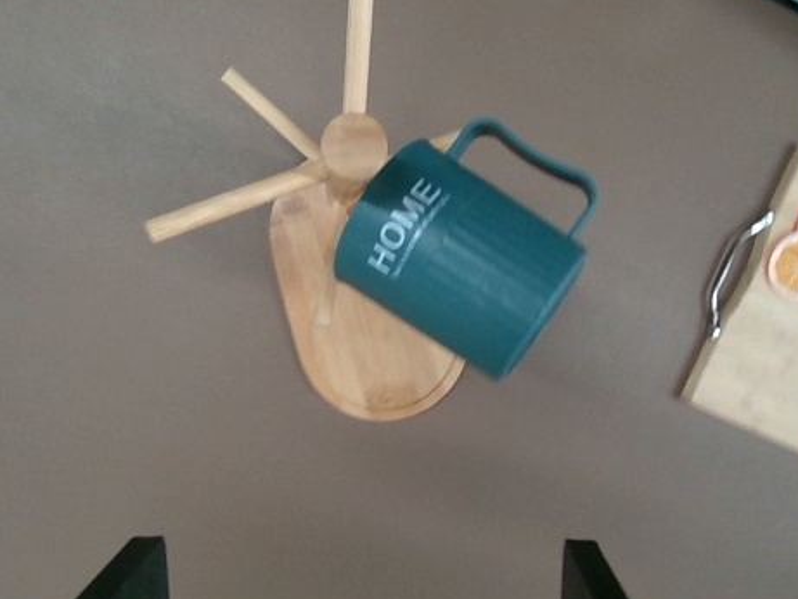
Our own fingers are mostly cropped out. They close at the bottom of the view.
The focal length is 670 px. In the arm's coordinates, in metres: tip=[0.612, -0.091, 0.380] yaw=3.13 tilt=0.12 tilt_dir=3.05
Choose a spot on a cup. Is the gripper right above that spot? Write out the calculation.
Cup: at (438, 244)
Going straight down, the gripper lands at: (336, 359)
Gap right in the image ≈ 0.042 m
Gap up in the image ≈ 0.084 m
Image right, in the arm's axes = (cos(yaw), sin(yaw)) = (cos(3.13), sin(3.13)) = (-1.000, 0.012)
Image up, in the arm's axes = (-sin(yaw), cos(yaw)) = (-0.012, -1.000)
Move = gap right * image right + gap up * image up = 0.042 * (-1.000, 0.012) + 0.084 * (-0.012, -1.000) = (-0.043, -0.083) m
New position = tip + move = (0.612, -0.091) + (-0.043, -0.083) = (0.569, -0.174) m
Distance to move = sqrt((-0.043)^2 + (-0.083)^2) = 0.093 m
Lined up (within 0.02 m)? 0.093 >= 0.02, so no
